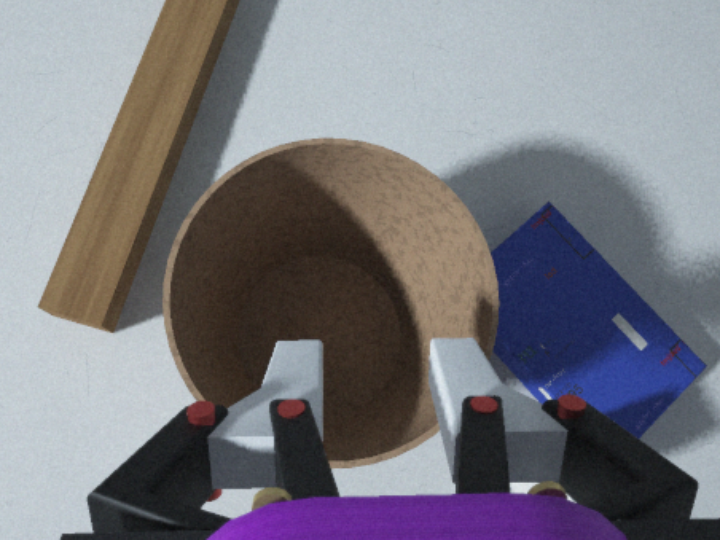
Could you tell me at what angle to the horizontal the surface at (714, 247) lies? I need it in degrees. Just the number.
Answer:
0
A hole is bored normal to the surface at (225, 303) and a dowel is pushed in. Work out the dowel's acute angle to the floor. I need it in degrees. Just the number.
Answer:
13
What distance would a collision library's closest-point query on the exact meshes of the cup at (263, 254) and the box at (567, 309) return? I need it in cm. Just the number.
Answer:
1.6
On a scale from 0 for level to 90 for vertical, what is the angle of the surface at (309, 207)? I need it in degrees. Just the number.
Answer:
79
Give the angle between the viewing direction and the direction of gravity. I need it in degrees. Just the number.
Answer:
15
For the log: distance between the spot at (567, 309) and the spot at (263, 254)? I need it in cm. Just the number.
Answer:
11.4
